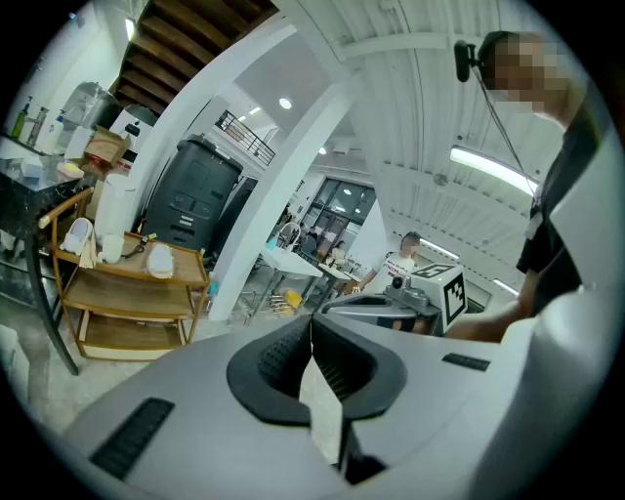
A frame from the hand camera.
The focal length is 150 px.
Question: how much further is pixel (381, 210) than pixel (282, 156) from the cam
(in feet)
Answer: 9.3 ft

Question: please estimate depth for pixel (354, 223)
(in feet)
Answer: 20.5 ft

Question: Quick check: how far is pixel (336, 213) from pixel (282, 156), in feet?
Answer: 18.7 ft

